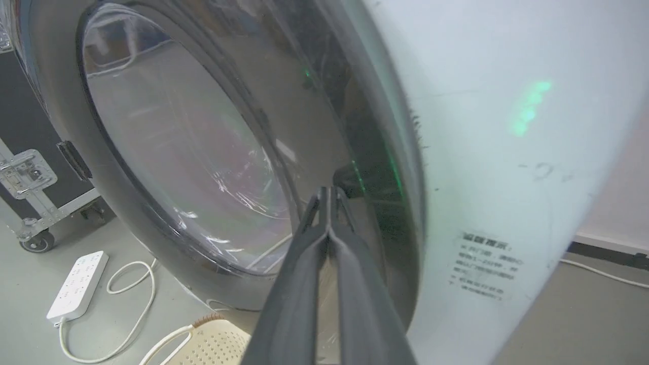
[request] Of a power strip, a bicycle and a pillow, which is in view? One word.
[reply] Strip
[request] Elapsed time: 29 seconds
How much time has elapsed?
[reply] 29 seconds have elapsed.
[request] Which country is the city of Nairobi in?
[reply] Kenya
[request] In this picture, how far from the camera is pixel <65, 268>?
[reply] Maybe 32.8 inches.
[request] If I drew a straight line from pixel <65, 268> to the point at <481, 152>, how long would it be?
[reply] Estimated: 49.8 inches.
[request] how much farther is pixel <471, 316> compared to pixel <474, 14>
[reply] Around 3.1 inches, I think.
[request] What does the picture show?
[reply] A dark gripper points at the round door of a white front-loading washing machine, with a power strip and a perforated basket on the floor nearby.
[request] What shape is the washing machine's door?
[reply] The door is round.
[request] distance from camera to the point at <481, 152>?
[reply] Looks like 4.2 inches.
